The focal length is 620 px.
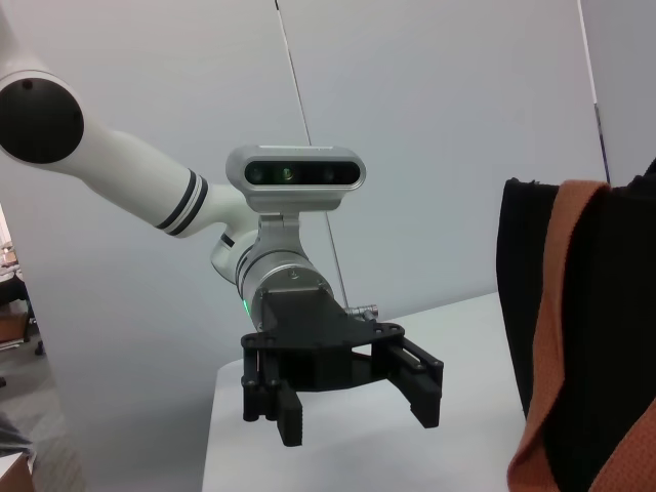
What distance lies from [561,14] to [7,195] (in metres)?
0.756

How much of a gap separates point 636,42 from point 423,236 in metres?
0.365

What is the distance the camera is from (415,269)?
2.840ft

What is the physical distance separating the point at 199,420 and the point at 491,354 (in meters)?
0.423

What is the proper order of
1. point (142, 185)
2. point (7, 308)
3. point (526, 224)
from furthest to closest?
point (7, 308) > point (142, 185) > point (526, 224)

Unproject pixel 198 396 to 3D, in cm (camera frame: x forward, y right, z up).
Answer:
(84.5, -18.5, -20.2)

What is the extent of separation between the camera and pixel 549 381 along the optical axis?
271 mm

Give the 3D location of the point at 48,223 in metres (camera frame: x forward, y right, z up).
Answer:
(0.791, -0.362, 0.030)

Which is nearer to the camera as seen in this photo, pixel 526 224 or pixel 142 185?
pixel 526 224

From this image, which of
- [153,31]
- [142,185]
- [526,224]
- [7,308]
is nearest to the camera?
[526,224]

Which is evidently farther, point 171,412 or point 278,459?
point 171,412

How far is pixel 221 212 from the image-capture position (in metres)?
0.565

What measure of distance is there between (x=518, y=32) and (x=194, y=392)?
0.652m

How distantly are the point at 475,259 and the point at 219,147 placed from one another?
38.3 cm

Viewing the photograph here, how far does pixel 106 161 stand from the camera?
48.0cm

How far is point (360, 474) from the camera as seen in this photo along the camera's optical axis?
1.523 feet

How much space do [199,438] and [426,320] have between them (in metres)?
0.349

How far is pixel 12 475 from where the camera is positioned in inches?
44.69

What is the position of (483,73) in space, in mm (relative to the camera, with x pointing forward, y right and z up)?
(842, 200, 235)

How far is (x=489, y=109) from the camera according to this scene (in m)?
0.850

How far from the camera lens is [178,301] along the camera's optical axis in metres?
0.826

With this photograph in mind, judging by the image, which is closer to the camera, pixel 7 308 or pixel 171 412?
pixel 171 412

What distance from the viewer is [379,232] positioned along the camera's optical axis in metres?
0.851
